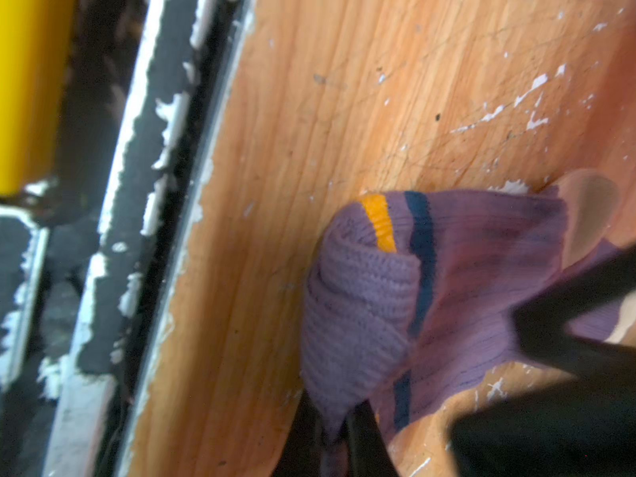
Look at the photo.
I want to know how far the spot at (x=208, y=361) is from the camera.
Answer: It's roughly 8.0 centimetres from the lens.
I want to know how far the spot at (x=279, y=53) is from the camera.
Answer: It's roughly 6.4 centimetres from the lens.
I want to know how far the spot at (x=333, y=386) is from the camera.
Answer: It's roughly 7.2 centimetres from the lens.
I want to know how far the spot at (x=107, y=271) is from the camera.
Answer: It's roughly 6.6 centimetres from the lens.
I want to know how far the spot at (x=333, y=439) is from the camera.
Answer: It's roughly 7.2 centimetres from the lens.
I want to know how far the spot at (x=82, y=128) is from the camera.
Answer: It's roughly 5.7 centimetres from the lens.
